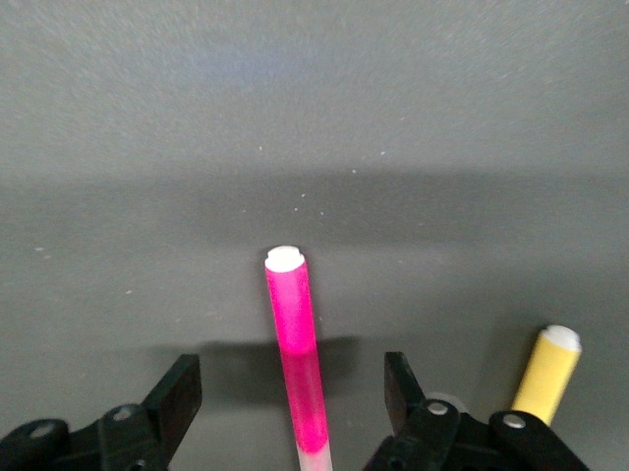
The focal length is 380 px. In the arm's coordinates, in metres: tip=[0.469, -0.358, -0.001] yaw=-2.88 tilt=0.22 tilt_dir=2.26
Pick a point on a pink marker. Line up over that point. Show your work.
Pink marker: at (296, 344)
Spot straight below the gripper: (293, 383)
Gap right in the picture ≈ 0.002 m
Gap up in the picture ≈ 0.021 m
Picture right, in the arm's axes = (cos(yaw), sin(yaw)) = (cos(-2.88), sin(-2.88)) = (-0.966, -0.259)
Picture up, in the arm's axes = (-sin(yaw), cos(yaw)) = (0.259, -0.966)
Move = gap right × picture right + gap up × picture up = 0.002 × (-0.966, -0.259) + 0.021 × (0.259, -0.966) = (0.004, -0.021) m
New position = tip + move = (0.469, -0.358) + (0.004, -0.021) = (0.473, -0.379) m
Distance to move = √(0.004² + (-0.021)²) = 0.021 m
Lined up before moving (within 0.02 m)? 0.021 ≥ 0.02, so no
